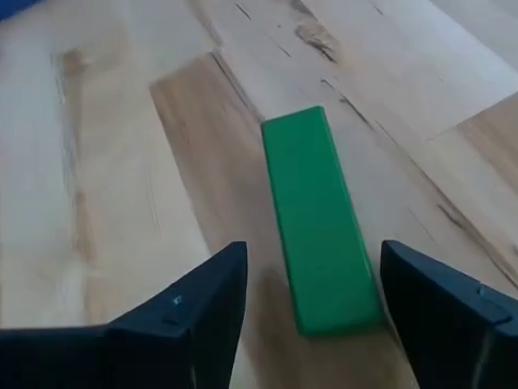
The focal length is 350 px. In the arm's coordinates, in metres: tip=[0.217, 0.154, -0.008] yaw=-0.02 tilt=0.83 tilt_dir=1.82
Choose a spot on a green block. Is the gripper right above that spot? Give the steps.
Green block: pixel (337, 302)
Spot straight below the gripper: (320, 254)
Error right in the picture ≈ 0.005 m
Error up in the picture ≈ -0.015 m
Picture right, in the arm's axes = (cos(yaw), sin(yaw)) = (cos(-0.02), sin(-0.02)) = (1.000, -0.020)
Picture up, in the arm's axes = (-sin(yaw), cos(yaw)) = (0.020, 1.000)
Move = error right × picture right + error up × picture up = 0.005 × (1.000, -0.020) + (-0.015) × (0.020, 1.000) = (0.005, -0.015) m
Goal = tip + move = (0.217, 0.154) + (0.005, -0.015) = (0.222, 0.139) m
Length of the move = √(0.005² + (-0.015)²) = 0.016 m
Lined up (within 0.02 m)? 0.016 < 0.02, so yes
